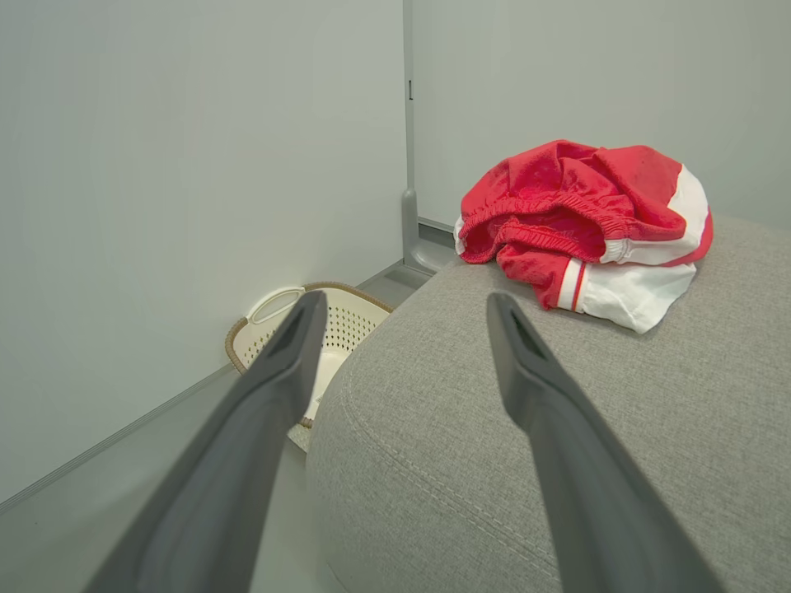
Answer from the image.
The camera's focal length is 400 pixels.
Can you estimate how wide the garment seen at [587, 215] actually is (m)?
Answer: 0.210 metres
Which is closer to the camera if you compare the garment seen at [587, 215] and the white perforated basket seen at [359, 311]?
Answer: The garment
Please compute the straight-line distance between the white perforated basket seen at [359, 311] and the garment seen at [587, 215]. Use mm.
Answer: 478 millimetres
